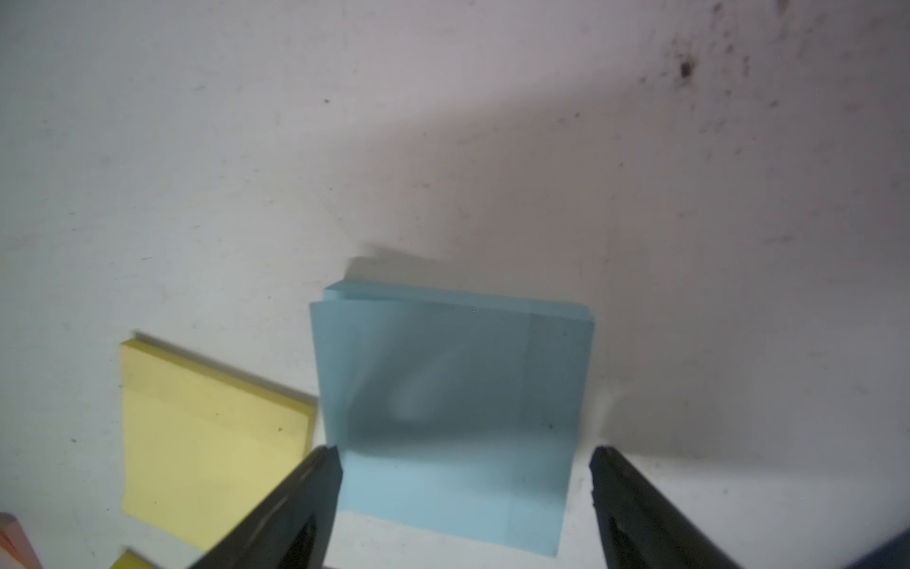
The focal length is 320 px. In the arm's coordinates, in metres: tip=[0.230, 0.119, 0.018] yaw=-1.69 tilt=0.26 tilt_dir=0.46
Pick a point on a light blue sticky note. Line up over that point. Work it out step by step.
Light blue sticky note: at (481, 425)
Where the gripper would land: (461, 450)
Error right in the image ≈ 0.006 m
Error up in the image ≈ 0.010 m
Image right, in the arm's axes = (cos(yaw), sin(yaw)) = (cos(-1.69), sin(-1.69)) = (-0.119, -0.993)
Image up, in the arm's axes = (-sin(yaw), cos(yaw)) = (0.993, -0.119)
Move = error right × image right + error up × image up = 0.006 × (-0.119, -0.993) + 0.010 × (0.993, -0.119) = (0.009, -0.007) m
Target = tip + move = (0.230, 0.119) + (0.009, -0.007) = (0.239, 0.112) m
Length of the move = √(0.009² + (-0.007)²) = 0.011 m
Already lined up (within 0.02 m)? 0.011 < 0.02, so yes
